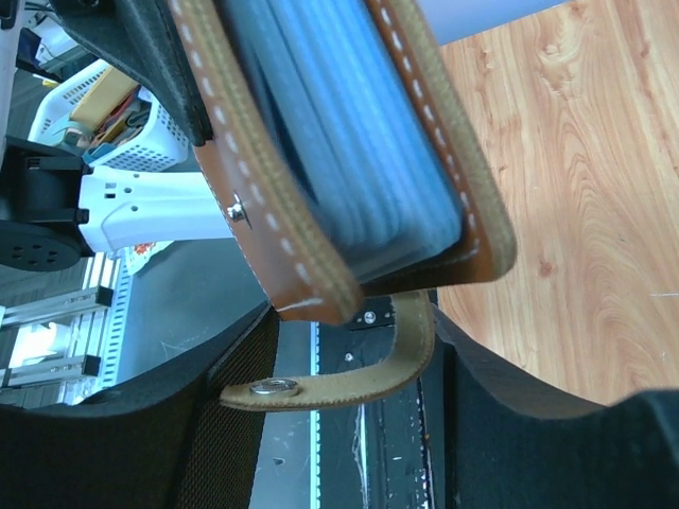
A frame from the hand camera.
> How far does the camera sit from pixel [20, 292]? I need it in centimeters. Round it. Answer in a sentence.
The depth of pixel [20, 292] is 241 centimeters.
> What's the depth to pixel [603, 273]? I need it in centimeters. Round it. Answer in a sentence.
From the lens, pixel [603, 273] is about 42 centimeters away.
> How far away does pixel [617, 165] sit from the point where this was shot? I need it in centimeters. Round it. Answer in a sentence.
Pixel [617, 165] lies at roughly 45 centimeters from the camera.
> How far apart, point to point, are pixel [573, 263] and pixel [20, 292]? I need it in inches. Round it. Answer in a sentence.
Pixel [20, 292] lies at a distance from pixel [573, 263] of about 107 inches.
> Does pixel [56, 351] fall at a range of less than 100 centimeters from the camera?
yes
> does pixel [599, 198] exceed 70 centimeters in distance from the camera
no
